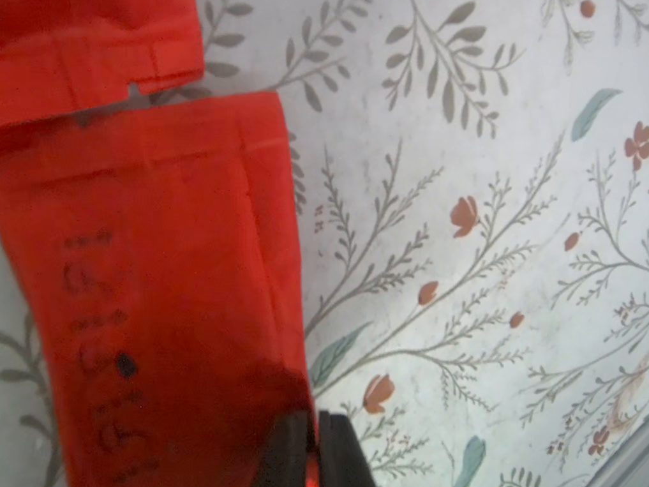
Query: Give me the range from the camera to the bench seen at (532,154). (in cm)
Result: 14.5 cm
Query: Give me the range from the camera to point (89,122). (in cm)
Result: 7.4 cm
Query: Give me the range from the camera to point (470,254). (in cm)
Result: 14.1 cm
